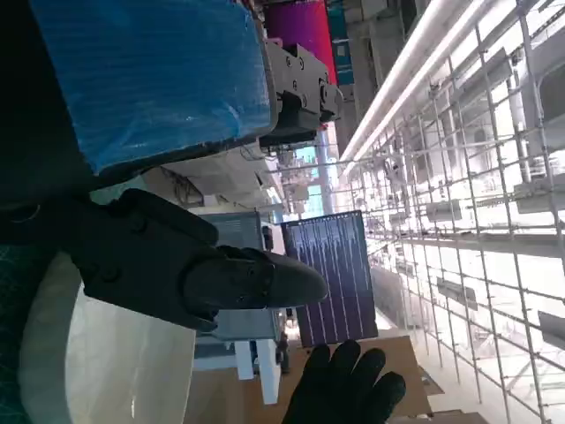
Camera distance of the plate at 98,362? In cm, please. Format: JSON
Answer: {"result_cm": 31.7}
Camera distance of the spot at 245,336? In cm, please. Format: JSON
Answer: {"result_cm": 123.6}
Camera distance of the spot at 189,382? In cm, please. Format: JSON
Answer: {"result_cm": 41.1}
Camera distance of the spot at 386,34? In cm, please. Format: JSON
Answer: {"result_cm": 454.6}
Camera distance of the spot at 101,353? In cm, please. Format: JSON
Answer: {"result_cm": 32.4}
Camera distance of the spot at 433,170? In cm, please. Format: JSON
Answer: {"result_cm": 455.4}
